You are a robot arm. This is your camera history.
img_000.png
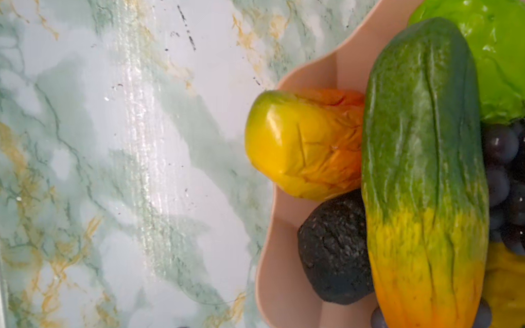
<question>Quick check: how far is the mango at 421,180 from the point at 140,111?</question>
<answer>18.8cm</answer>
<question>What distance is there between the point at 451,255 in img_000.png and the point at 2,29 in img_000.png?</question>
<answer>27.4cm</answer>
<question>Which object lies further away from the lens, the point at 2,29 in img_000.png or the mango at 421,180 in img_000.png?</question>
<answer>The point at 2,29 in img_000.png</answer>
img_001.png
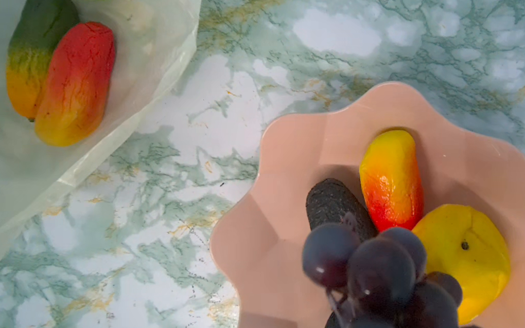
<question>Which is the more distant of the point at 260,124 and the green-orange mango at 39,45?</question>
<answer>The green-orange mango at 39,45</answer>
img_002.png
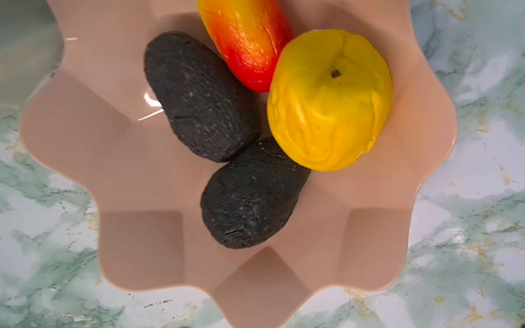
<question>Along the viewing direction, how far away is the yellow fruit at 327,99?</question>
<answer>17.1cm</answer>
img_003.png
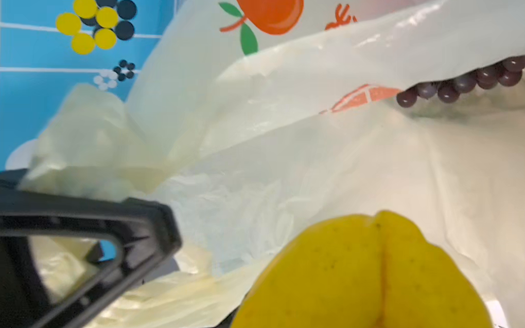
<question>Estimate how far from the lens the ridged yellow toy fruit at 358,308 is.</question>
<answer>7.1cm</answer>
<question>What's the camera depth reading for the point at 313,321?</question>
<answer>7.1cm</answer>
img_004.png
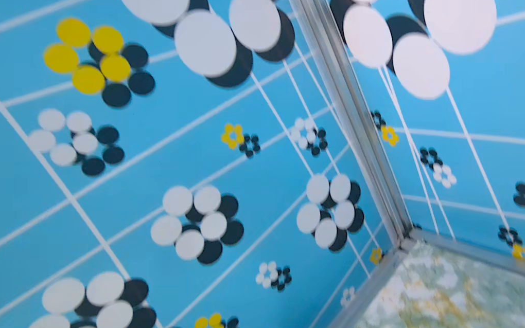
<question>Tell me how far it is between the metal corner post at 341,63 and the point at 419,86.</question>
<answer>14.0cm</answer>
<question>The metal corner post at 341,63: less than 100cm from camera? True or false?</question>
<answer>True</answer>
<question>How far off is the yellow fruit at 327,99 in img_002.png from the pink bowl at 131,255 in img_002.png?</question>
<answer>16.9cm</answer>
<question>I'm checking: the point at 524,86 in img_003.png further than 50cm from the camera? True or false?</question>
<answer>False</answer>
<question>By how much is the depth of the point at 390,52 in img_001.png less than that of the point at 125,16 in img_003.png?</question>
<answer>27.9cm</answer>
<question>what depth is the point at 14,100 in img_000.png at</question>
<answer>25.1cm</answer>
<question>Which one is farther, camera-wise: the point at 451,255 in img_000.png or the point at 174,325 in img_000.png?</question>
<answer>The point at 174,325 in img_000.png</answer>
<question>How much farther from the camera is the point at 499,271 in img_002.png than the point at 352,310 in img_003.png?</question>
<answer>17.1cm</answer>
